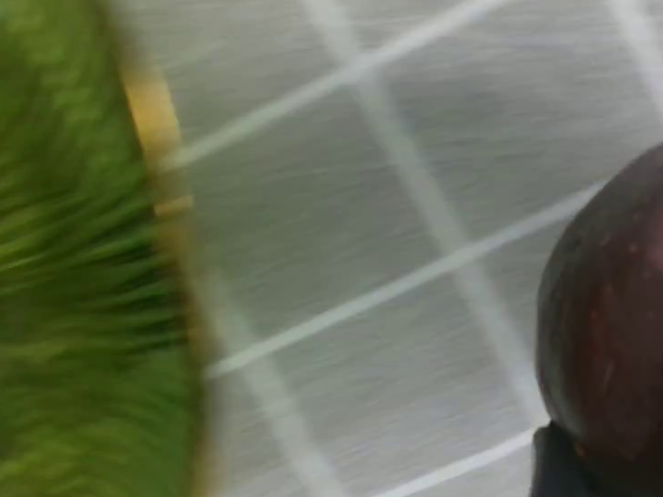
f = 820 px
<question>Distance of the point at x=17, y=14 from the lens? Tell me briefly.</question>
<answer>Relative to the camera, the point at x=17, y=14 sits at a depth of 0.166 m.</answer>
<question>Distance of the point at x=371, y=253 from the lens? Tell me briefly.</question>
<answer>Relative to the camera, the point at x=371, y=253 sits at a depth of 0.166 m.</answer>
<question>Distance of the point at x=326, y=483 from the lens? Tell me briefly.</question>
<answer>Relative to the camera, the point at x=326, y=483 sits at a depth of 0.177 m.</answer>
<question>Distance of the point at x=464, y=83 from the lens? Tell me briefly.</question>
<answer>Relative to the camera, the point at x=464, y=83 sits at a depth of 0.156 m.</answer>
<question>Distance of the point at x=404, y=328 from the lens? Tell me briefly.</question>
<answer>Relative to the camera, the point at x=404, y=328 sits at a depth of 0.167 m.</answer>
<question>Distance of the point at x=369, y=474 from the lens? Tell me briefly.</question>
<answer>Relative to the camera, the point at x=369, y=474 sits at a depth of 0.175 m.</answer>
